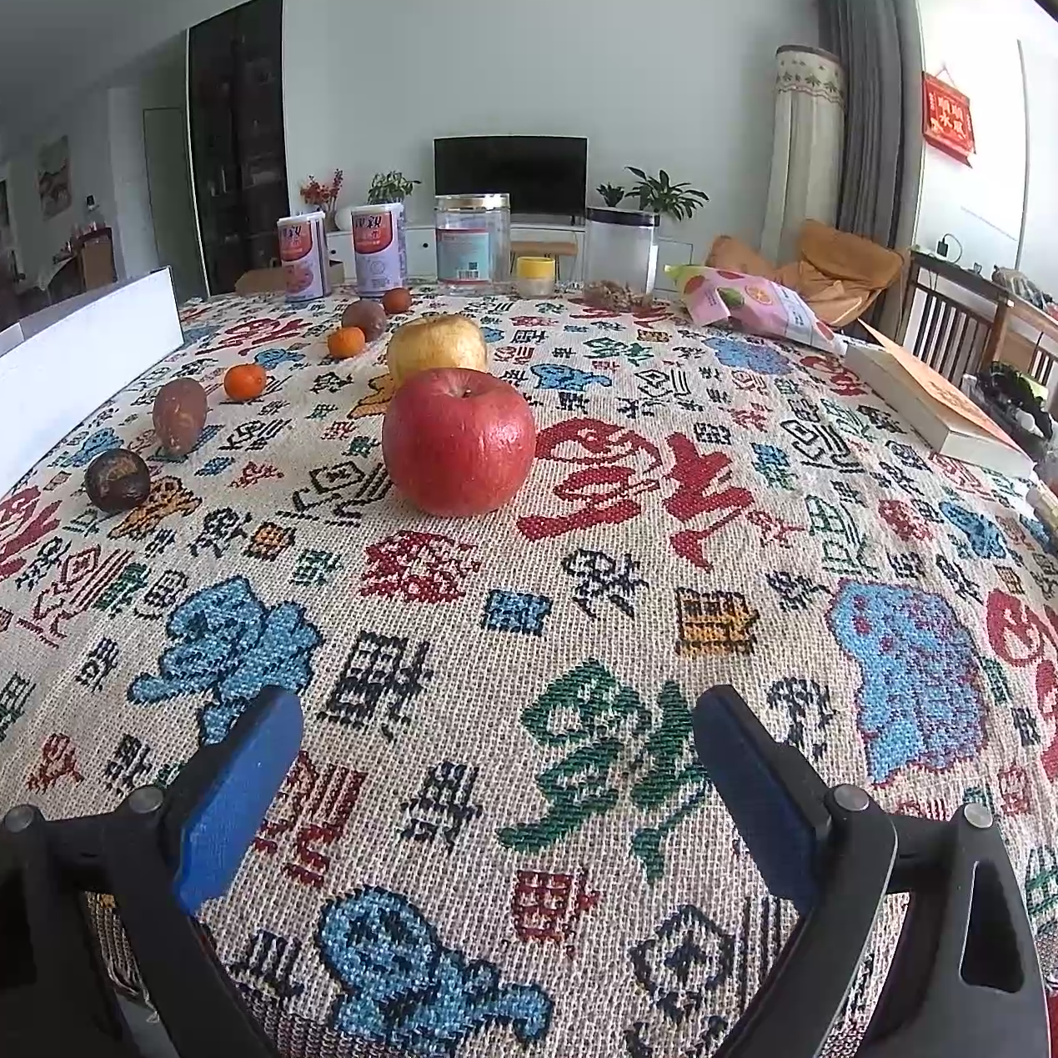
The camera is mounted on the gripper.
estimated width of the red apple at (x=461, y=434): 61mm
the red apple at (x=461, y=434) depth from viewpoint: 190mm
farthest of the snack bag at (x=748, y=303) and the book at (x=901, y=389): the snack bag
